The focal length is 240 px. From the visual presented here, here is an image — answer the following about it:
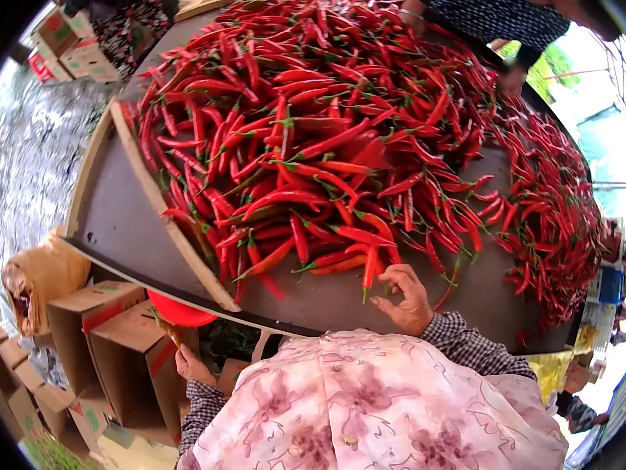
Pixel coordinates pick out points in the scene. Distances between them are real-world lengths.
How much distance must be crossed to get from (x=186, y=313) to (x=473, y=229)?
3.407 ft

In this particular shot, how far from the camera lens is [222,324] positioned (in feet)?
3.42

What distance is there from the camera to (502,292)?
555mm

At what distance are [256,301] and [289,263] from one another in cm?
10.7

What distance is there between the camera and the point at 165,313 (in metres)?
0.79

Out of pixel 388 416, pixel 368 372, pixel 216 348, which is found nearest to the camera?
pixel 388 416

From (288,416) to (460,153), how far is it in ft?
2.21

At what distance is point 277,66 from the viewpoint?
0.42 meters

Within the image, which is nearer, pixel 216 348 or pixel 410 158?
pixel 410 158

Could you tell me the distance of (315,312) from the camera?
47.9 centimetres

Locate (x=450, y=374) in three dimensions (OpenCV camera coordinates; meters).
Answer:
(0.144, 0.146, 0.192)

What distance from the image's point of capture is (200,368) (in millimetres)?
405

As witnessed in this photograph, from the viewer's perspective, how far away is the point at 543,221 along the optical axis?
0.56 m

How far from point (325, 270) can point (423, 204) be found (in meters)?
0.27

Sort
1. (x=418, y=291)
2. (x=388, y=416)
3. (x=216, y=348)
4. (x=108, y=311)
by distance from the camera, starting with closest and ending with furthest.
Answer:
(x=388, y=416) → (x=418, y=291) → (x=108, y=311) → (x=216, y=348)

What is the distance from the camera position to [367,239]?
45.1 cm

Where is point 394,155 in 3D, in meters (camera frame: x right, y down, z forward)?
(0.178, -0.177, 0.489)

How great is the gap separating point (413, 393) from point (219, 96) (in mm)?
569

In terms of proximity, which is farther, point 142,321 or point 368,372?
point 142,321

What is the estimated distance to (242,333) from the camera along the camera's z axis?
1070 mm

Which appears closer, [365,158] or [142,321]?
[365,158]

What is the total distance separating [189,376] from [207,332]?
742 millimetres

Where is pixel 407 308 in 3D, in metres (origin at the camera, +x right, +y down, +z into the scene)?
(0.149, 0.116, 0.346)
